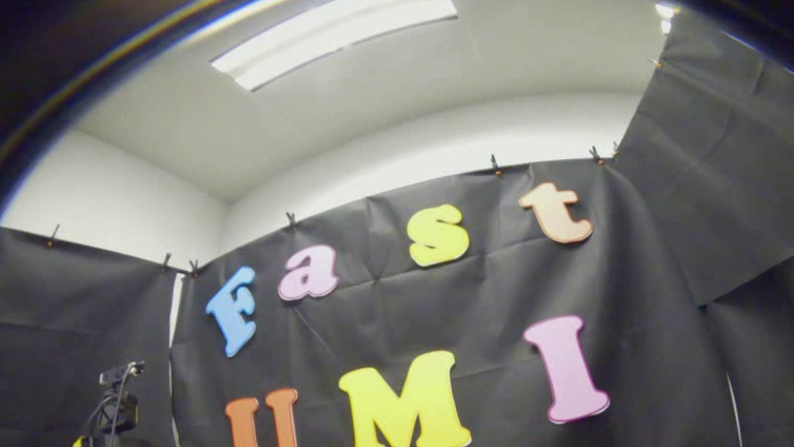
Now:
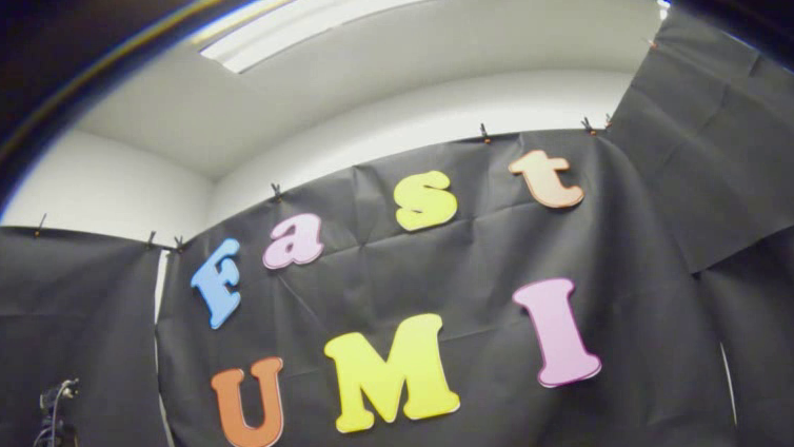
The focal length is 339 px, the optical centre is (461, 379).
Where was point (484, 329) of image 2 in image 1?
[496, 366]
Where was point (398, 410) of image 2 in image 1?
[411, 444]
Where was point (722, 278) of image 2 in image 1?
[729, 310]
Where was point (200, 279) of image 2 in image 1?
[215, 306]
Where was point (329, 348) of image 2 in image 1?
[343, 382]
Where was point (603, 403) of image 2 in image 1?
[612, 438]
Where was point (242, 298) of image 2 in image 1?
[257, 328]
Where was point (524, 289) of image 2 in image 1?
[535, 327]
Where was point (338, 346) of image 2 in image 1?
[352, 380]
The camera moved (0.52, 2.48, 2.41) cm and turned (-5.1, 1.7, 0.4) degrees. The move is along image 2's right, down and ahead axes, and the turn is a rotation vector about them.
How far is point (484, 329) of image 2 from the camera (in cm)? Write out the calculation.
Match in image 1: (496, 366)
Lens distortion: small
Without the rotation = (496, 366) rotated by (5.1, -1.7, -0.4) degrees = (486, 335)
Disparity in y = 335 - 329 = 6 px, too small to triangulate
Depth by eye ≈ 86.6 cm
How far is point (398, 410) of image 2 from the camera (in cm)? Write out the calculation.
Match in image 1: (411, 444)
Lens distortion: too large to triangulate
Depth by eye ≈ 87.8 cm
